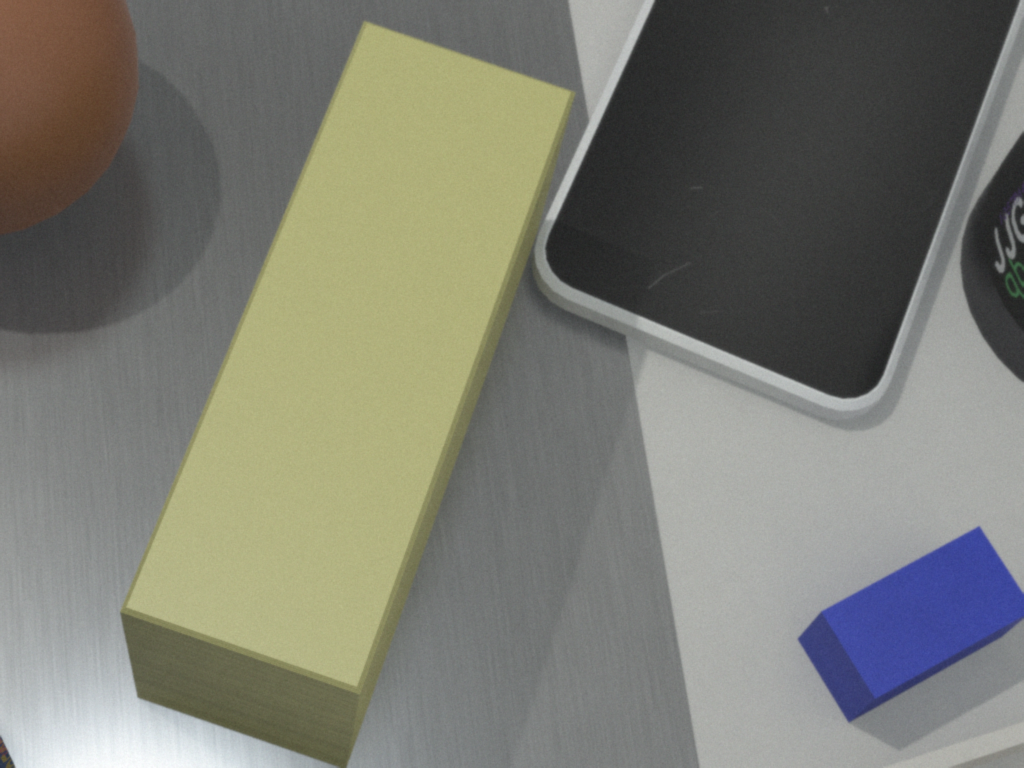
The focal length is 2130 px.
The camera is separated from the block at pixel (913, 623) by 40.2 cm.
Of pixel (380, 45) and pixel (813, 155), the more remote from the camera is pixel (813, 155).
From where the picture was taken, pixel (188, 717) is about 39.9 cm away.
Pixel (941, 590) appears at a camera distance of 40.5 cm.
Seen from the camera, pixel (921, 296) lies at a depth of 44.2 cm.
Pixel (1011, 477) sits 43.7 cm from the camera.
